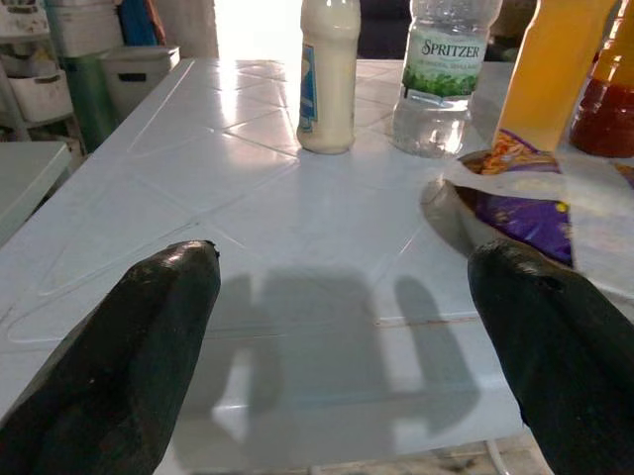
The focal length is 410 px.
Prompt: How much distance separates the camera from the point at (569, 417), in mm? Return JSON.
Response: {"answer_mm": 66}

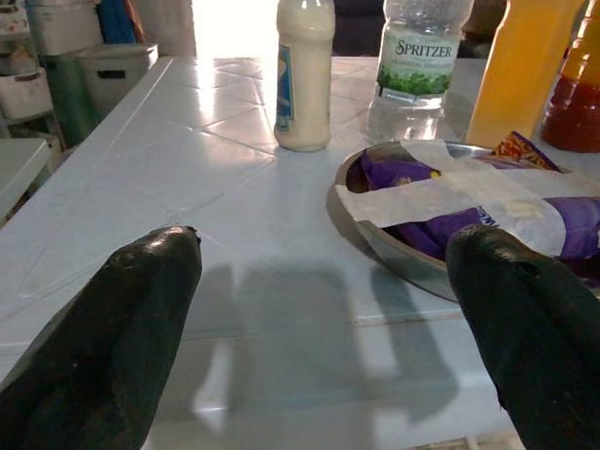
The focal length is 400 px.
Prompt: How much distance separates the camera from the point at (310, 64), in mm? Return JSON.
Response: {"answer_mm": 302}

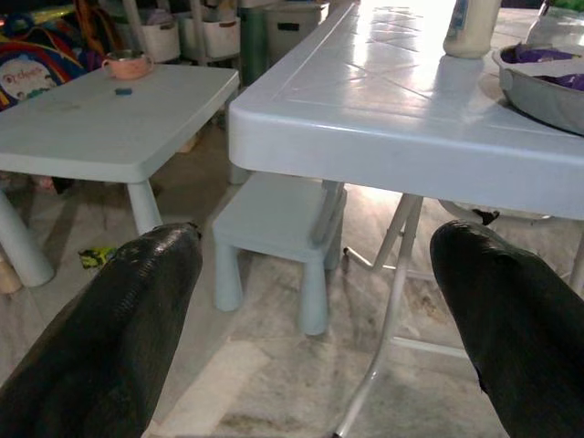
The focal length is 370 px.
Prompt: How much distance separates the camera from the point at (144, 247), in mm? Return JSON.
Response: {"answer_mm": 77}

